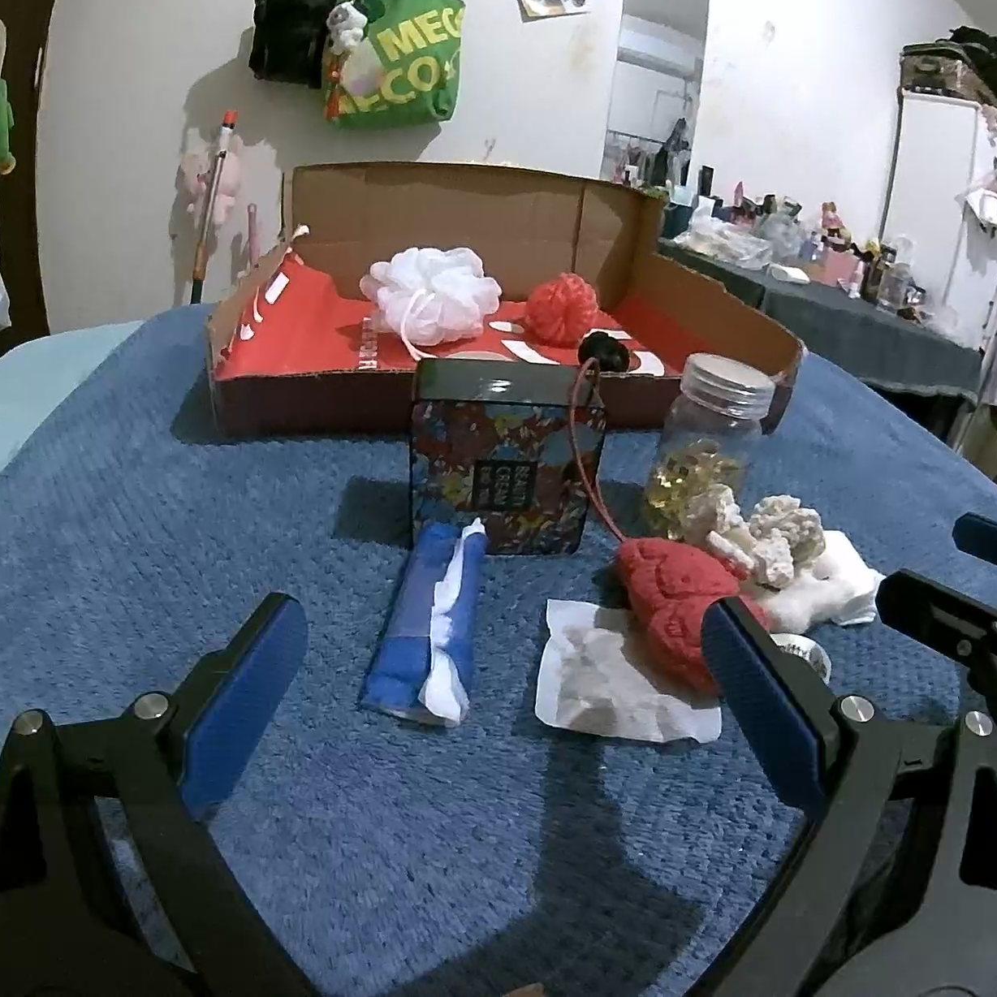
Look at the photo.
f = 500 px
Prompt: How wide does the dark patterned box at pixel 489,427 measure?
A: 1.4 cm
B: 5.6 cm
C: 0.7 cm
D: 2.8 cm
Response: B

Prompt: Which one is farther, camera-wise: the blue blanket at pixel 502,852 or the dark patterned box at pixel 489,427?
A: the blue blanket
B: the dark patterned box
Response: B

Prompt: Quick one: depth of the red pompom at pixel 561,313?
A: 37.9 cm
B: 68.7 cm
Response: A

